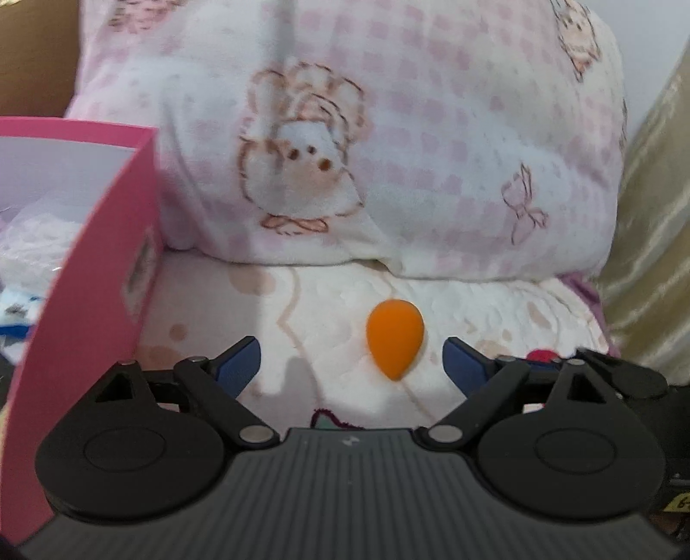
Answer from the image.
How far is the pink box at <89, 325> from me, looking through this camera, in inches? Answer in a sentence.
From the lens, the pink box at <89, 325> is about 3.6 in away.
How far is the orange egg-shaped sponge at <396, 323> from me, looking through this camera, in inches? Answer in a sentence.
From the lens, the orange egg-shaped sponge at <396, 323> is about 7.4 in away.
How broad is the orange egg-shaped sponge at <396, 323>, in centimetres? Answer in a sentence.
Edge to edge, the orange egg-shaped sponge at <396, 323> spans 3.6 cm.
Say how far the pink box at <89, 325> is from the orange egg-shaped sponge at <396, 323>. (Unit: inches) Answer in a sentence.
As the crow flies, the pink box at <89, 325> to the orange egg-shaped sponge at <396, 323> is 6.3 in.
